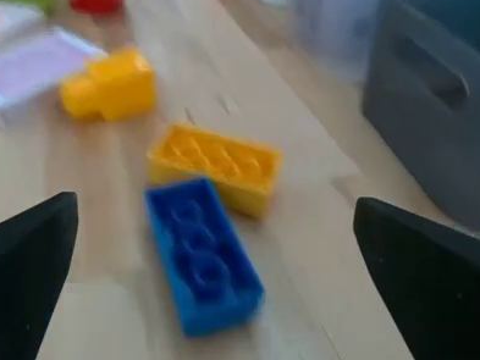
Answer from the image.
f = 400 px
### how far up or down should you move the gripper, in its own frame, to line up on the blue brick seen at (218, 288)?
47 millimeters down

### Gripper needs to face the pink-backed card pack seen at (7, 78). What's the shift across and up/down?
130 millimeters to the left, 2 millimeters up

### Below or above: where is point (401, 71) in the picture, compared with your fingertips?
above

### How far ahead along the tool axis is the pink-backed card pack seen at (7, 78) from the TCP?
~174 millimeters

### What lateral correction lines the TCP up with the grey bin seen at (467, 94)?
114 millimeters to the right

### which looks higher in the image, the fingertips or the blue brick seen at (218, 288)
the fingertips

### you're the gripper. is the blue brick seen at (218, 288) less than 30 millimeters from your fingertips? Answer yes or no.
no

